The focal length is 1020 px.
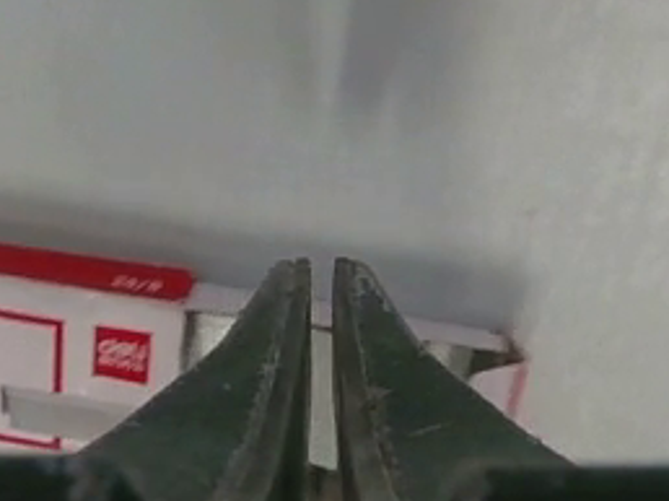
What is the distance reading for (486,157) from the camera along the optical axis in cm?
16.0

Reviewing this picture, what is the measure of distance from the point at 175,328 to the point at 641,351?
78 mm

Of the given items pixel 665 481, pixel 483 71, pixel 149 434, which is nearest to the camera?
pixel 665 481

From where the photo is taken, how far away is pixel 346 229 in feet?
0.55

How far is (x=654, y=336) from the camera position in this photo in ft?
0.56

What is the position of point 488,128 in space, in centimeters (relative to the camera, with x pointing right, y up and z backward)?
(2.4, 1.9, -15.7)

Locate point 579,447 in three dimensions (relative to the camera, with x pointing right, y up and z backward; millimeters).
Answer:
(43, -34, -181)

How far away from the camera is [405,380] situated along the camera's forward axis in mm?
99

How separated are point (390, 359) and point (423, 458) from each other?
25mm

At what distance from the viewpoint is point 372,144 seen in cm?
16.1

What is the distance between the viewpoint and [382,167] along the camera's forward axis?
0.16 meters

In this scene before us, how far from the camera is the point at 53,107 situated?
0.545 feet

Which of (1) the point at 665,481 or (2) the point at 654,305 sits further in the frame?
(2) the point at 654,305

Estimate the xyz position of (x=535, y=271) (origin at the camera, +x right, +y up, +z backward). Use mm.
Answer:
(33, -3, -167)

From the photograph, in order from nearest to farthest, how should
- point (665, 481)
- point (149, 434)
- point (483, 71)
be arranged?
1. point (665, 481)
2. point (149, 434)
3. point (483, 71)

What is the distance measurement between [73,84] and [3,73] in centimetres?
1.2

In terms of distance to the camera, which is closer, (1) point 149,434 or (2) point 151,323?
(1) point 149,434

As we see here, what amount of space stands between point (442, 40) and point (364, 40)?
0.039 ft

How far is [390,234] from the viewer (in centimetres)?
16.8

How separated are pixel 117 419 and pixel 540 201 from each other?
0.263 feet

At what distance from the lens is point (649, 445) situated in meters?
0.18

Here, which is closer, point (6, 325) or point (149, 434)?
point (149, 434)

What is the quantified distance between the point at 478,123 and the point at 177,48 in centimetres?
4.9
